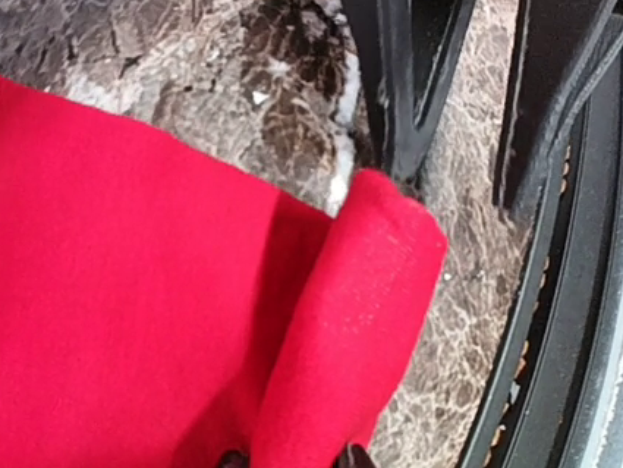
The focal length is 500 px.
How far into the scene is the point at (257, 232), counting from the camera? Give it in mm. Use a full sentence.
From where the picture was taken, the point at (257, 232) is about 111 millimetres away.
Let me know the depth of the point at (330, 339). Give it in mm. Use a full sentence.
Measured from the camera, the point at (330, 339) is 87 millimetres away.
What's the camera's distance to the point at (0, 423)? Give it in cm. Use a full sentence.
The range from the camera to the point at (0, 423) is 8.0 centimetres.
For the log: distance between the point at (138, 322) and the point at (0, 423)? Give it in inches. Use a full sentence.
The distance of the point at (138, 322) from the point at (0, 423) is about 1.4 inches.
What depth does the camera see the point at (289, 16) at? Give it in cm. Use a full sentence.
The camera sees the point at (289, 16) at a depth of 13.4 centimetres.
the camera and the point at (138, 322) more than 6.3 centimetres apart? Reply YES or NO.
YES.
